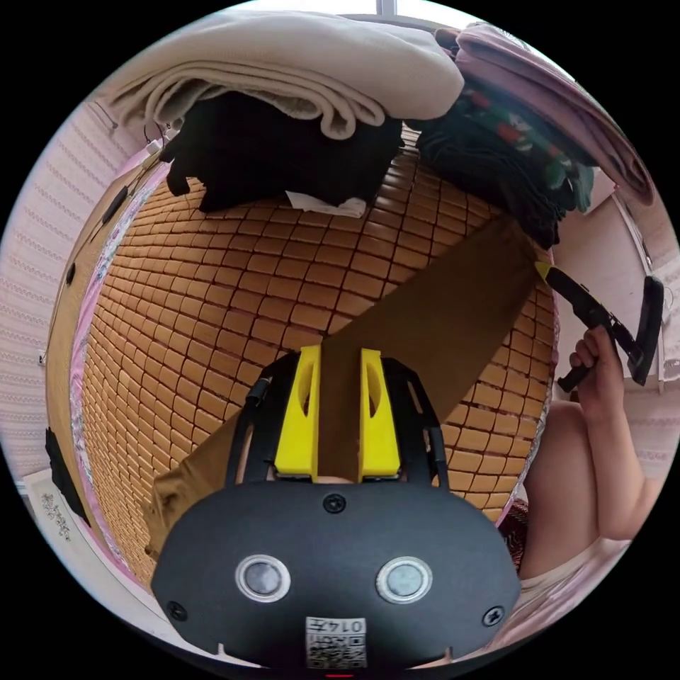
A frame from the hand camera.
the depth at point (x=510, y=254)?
around 18.3 cm
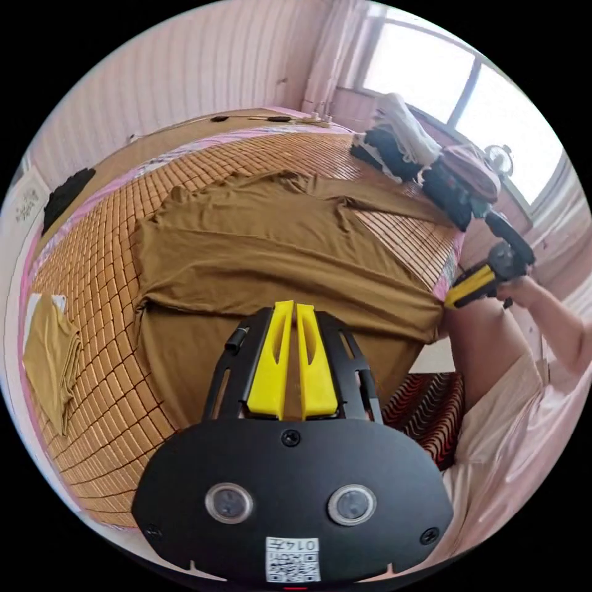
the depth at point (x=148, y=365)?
around 16.8 cm
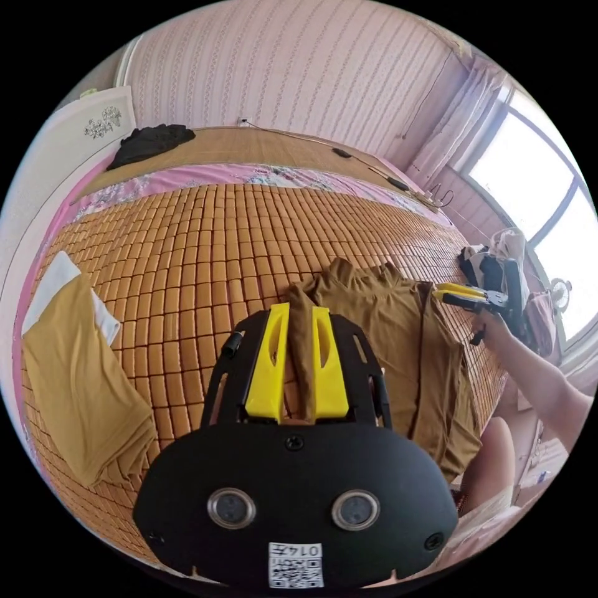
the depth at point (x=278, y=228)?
around 35.9 cm
